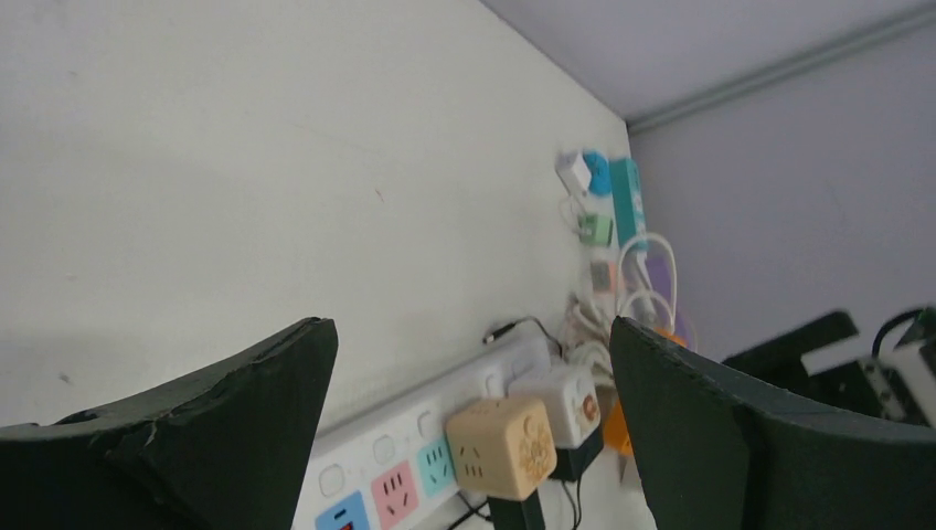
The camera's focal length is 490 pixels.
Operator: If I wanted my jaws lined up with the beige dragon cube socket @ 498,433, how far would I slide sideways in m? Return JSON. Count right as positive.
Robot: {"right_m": 0.027}
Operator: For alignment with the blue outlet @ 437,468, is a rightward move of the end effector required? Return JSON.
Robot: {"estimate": false}
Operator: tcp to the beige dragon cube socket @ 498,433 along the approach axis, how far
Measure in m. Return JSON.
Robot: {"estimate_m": 0.049}
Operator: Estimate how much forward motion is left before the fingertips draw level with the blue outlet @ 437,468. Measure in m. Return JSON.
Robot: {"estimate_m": 0.036}
